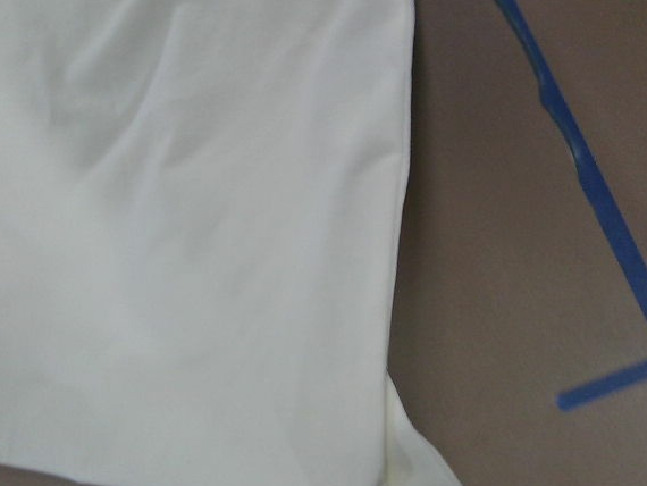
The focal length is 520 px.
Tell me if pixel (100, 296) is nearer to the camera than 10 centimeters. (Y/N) N
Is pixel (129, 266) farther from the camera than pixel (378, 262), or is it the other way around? pixel (129, 266)
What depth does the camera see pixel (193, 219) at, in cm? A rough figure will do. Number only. 27
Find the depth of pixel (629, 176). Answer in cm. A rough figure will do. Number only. 24
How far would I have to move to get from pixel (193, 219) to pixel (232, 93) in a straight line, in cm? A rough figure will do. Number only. 7
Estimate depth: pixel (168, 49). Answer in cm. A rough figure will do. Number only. 26
